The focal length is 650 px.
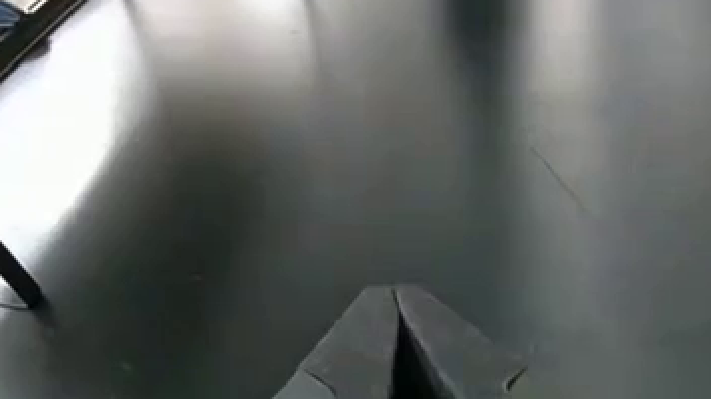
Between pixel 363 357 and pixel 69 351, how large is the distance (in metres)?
0.25

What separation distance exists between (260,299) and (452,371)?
21.7 cm

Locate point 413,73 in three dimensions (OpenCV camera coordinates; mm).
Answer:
(34, -75, 389)

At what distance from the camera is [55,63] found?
0.52 metres

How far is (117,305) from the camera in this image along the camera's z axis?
0.983 ft

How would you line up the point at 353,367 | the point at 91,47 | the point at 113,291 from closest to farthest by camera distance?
the point at 353,367 < the point at 113,291 < the point at 91,47

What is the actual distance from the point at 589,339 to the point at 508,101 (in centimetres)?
15.3

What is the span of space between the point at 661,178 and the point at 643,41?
0.11 metres

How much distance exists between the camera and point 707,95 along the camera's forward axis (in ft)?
1.04

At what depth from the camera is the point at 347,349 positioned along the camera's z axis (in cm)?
7.9

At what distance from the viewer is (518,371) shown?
0.07m

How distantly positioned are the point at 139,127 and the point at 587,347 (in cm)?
30.3

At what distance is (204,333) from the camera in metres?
0.28

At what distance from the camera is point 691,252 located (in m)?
0.25

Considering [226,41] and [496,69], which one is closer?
[496,69]

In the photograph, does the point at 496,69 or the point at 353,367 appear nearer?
the point at 353,367

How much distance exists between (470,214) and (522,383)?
225 millimetres

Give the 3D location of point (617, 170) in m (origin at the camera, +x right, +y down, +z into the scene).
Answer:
(0.116, -0.013, 0.293)

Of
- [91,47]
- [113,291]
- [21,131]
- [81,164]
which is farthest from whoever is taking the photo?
[91,47]

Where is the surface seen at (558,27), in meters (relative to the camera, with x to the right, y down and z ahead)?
(0.120, -0.102, 0.390)

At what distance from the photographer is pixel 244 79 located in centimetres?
43.2

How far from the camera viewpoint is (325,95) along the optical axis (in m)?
0.39

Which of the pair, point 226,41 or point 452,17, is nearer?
point 452,17
